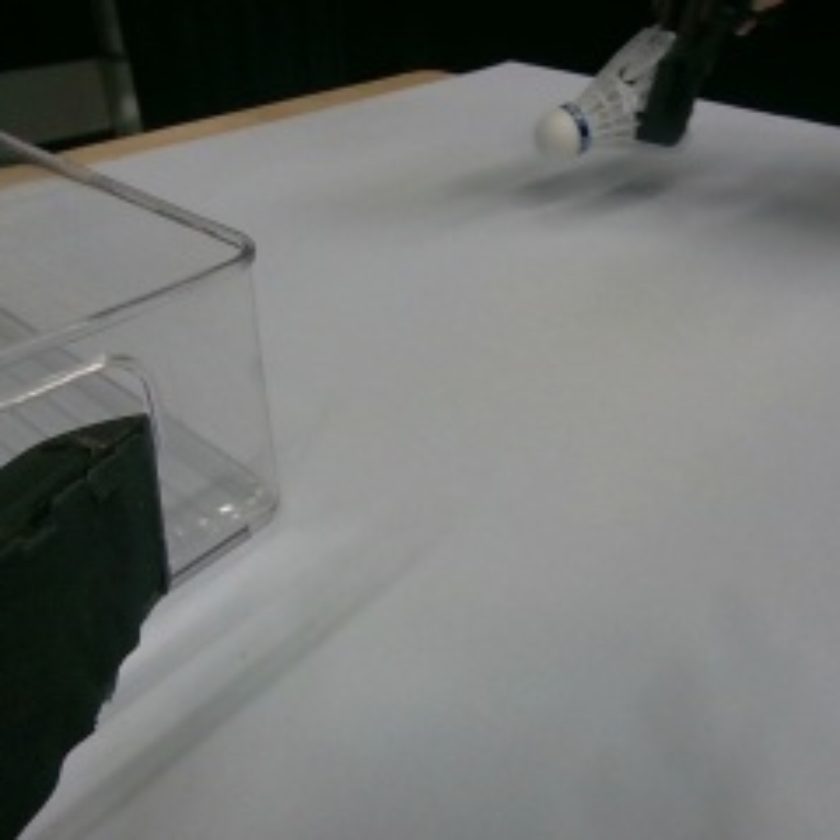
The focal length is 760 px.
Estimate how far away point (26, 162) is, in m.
0.22
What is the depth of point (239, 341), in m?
0.17
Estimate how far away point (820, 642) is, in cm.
18.5
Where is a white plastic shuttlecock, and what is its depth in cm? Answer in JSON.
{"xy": [596, 120], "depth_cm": 38.7}
